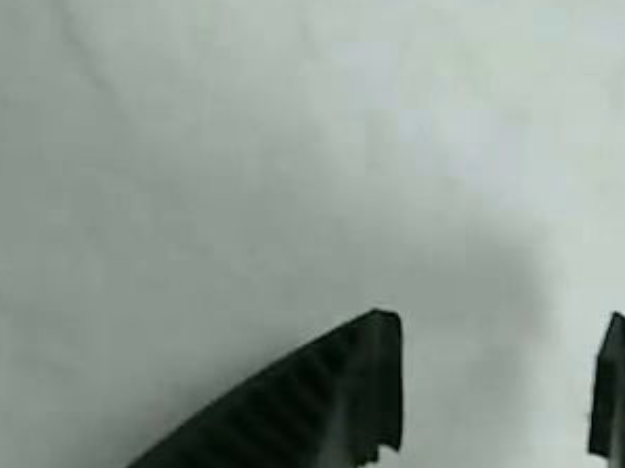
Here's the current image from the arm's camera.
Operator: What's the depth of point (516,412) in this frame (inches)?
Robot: 5.3 in.
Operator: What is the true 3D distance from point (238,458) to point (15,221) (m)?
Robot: 0.053 m.
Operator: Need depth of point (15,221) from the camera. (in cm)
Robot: 13.7 cm.
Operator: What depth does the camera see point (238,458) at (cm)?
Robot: 10.4 cm.
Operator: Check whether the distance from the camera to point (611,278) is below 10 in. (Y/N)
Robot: Y.
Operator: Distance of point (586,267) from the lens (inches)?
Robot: 5.3 in.
